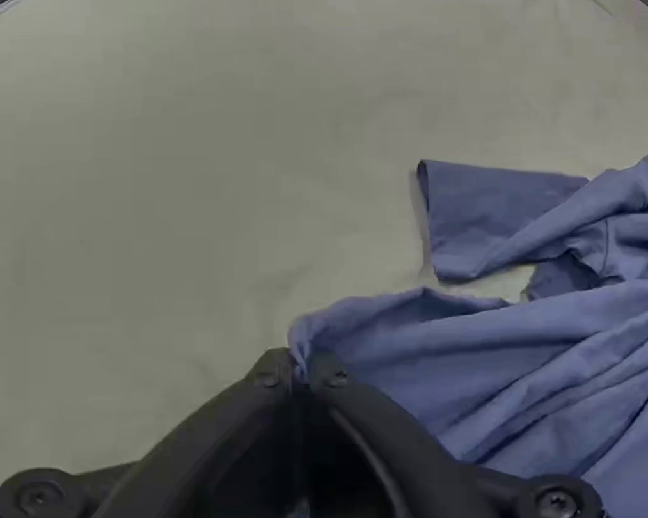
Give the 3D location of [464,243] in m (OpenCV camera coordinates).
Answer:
(0.095, -0.008, 0.237)

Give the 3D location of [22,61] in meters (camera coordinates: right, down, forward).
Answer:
(-0.460, -0.282, 0.364)

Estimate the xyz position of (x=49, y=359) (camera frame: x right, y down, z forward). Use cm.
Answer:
(-18.0, 7.6, 19.4)

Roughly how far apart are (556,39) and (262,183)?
21.68 inches

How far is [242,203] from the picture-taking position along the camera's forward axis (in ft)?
0.855

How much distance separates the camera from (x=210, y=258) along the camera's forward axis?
0.783 ft

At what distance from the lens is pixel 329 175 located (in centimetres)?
27.8

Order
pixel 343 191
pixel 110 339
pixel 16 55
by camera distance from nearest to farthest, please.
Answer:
pixel 110 339, pixel 343 191, pixel 16 55

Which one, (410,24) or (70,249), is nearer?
(70,249)

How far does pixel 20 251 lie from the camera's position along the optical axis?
0.749ft

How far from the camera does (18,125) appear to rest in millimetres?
297

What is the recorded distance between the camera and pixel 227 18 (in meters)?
0.403

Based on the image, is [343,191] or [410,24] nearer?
[343,191]

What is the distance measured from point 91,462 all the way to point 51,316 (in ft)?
0.347

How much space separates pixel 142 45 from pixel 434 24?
0.399 m

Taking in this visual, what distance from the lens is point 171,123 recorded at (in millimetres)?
299

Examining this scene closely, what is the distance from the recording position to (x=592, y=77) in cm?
39.8

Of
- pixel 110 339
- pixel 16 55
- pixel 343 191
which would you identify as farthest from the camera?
pixel 16 55

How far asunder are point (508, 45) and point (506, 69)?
78mm

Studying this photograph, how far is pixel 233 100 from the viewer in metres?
0.317

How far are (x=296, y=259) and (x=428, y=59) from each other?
11.71 inches

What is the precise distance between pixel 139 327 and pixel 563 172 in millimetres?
376

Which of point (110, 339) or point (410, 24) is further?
point (410, 24)
